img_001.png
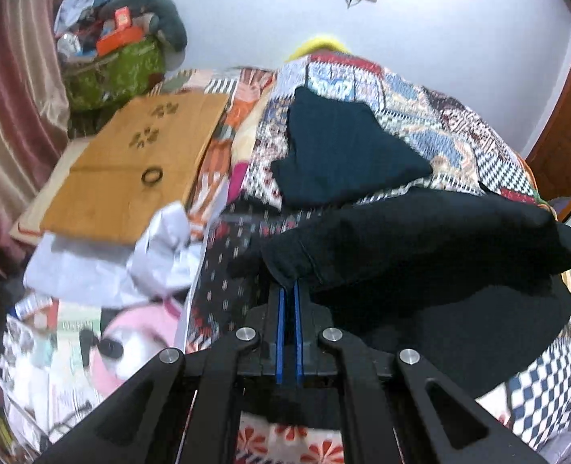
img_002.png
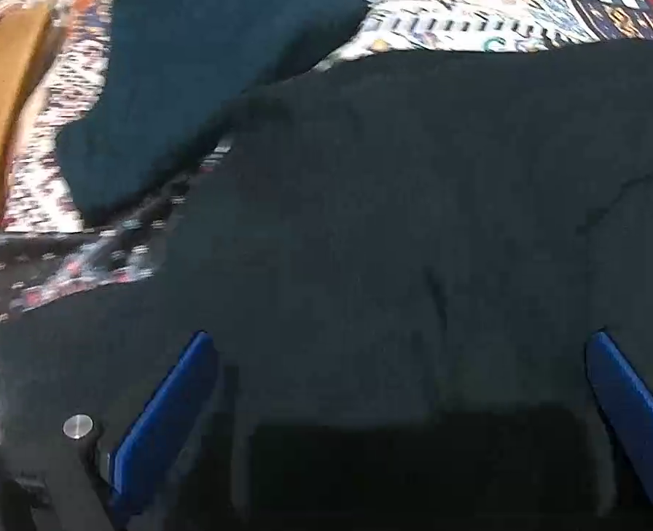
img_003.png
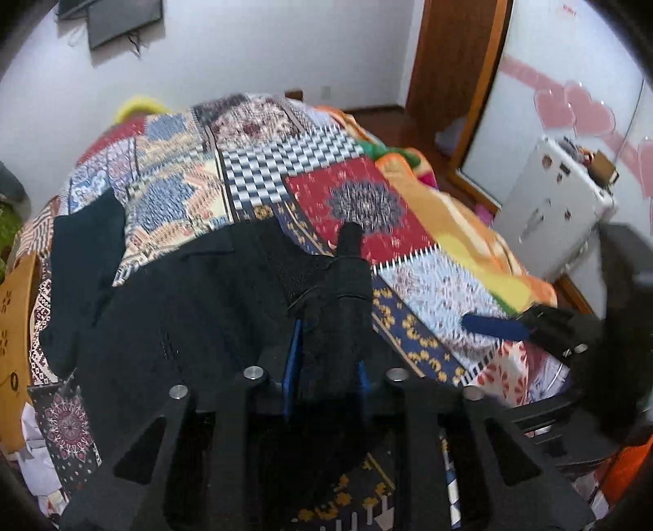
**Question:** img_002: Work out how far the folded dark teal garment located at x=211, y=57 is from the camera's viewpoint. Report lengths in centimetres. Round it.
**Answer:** Around 29 cm.

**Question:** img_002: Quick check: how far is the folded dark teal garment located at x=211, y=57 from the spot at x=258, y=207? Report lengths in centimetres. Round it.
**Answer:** Around 17 cm.

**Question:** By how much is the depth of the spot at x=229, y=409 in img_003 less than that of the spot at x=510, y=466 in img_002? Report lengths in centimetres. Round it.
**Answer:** 5 cm.

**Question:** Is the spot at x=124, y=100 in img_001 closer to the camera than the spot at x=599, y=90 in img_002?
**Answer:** Nope.

